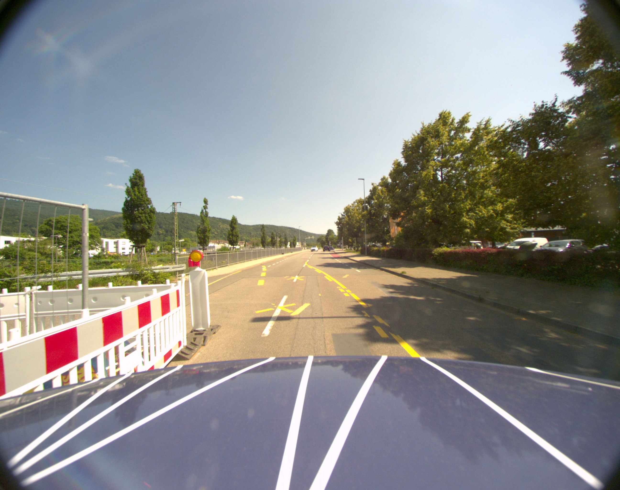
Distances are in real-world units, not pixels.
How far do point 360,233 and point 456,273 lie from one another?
1359 inches

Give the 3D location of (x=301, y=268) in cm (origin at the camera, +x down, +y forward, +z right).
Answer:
(160, 1627, -74)

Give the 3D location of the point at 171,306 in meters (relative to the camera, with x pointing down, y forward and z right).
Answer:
(0.83, 3.07, -1.97)

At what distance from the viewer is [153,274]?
33.6 ft

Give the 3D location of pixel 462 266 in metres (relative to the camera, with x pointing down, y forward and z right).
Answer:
(0.96, 10.67, 7.42)

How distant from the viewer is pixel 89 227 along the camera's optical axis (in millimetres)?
79209

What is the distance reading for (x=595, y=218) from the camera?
6398 millimetres

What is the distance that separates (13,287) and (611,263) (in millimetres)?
17158

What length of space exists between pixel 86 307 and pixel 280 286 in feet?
21.3

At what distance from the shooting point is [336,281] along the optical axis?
33.9ft

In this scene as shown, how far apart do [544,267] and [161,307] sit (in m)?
10.3

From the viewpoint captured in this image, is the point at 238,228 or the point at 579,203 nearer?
the point at 579,203

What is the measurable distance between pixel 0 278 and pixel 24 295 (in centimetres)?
77

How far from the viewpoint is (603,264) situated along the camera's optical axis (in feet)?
18.4

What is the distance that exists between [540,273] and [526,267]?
463 millimetres

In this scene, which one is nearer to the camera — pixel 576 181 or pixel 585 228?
pixel 576 181

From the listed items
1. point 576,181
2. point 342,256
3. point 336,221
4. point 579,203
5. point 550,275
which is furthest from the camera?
point 336,221

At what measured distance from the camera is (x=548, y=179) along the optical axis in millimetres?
6486

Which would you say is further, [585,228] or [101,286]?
[101,286]

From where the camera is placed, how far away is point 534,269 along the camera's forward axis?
7.31 m

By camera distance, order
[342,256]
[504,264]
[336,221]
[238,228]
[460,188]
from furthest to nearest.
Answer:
[336,221], [342,256], [238,228], [460,188], [504,264]

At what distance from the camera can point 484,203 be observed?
1475 centimetres

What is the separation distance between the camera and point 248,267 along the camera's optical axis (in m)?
18.5
